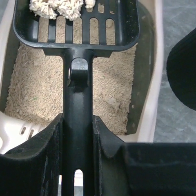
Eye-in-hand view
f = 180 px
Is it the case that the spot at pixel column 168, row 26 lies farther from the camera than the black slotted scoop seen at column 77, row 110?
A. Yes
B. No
A. Yes
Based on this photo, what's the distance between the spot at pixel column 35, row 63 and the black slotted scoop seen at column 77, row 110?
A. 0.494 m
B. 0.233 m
B. 0.233 m
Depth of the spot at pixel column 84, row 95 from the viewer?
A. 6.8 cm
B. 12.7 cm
B. 12.7 cm
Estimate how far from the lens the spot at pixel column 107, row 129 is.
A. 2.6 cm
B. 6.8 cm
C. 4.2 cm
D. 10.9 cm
D. 10.9 cm
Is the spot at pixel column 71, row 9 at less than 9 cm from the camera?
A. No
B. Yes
A. No
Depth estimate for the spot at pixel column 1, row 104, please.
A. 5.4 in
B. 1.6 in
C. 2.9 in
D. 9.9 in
D. 9.9 in
